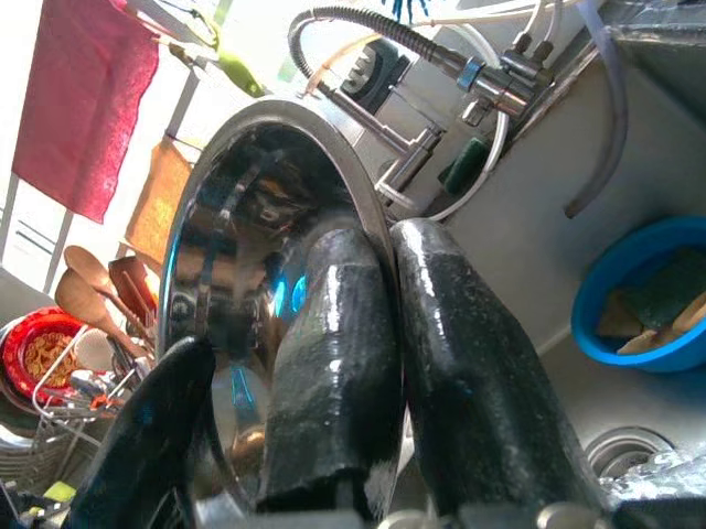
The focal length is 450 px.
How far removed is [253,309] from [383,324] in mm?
129

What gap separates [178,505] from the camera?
13.8 cm

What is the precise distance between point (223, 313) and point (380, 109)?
384mm

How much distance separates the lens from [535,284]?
502 mm

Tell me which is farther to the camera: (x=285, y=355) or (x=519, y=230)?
(x=519, y=230)

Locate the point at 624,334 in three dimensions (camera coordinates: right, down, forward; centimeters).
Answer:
(26.2, 7.8, 41.3)

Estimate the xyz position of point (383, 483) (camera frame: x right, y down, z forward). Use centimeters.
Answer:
(0.4, 3.3, 6.2)

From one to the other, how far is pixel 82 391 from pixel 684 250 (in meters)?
0.766

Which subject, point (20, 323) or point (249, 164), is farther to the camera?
point (20, 323)

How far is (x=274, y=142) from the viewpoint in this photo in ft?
0.450

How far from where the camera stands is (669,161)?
408 mm

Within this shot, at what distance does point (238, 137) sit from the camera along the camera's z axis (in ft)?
0.470

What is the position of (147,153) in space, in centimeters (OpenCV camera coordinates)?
(-29.0, -14.2, 60.7)

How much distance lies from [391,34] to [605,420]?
0.395 metres

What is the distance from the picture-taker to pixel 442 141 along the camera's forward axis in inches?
18.94

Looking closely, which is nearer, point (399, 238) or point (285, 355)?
point (285, 355)

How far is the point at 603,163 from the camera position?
1.395 feet

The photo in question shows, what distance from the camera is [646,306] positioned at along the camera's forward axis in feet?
1.344

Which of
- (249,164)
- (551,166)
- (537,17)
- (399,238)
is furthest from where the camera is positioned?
(551,166)

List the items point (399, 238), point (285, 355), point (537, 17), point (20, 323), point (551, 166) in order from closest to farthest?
point (285, 355)
point (399, 238)
point (537, 17)
point (551, 166)
point (20, 323)

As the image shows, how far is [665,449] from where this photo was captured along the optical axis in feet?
1.133

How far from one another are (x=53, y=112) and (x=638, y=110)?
716mm

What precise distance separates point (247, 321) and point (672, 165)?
0.431m
